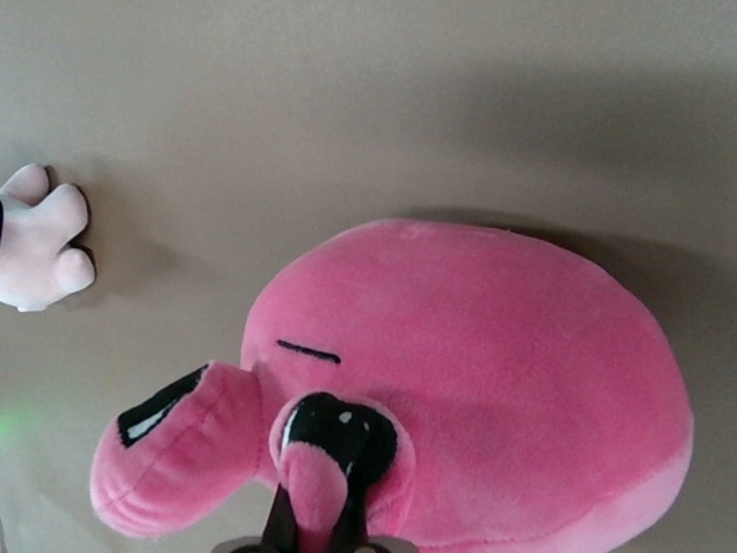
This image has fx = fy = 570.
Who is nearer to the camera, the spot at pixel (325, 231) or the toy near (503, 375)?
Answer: The toy near (503, 375)
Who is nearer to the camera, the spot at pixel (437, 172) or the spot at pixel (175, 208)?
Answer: The spot at pixel (437, 172)
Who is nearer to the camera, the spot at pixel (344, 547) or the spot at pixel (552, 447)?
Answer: The spot at pixel (344, 547)
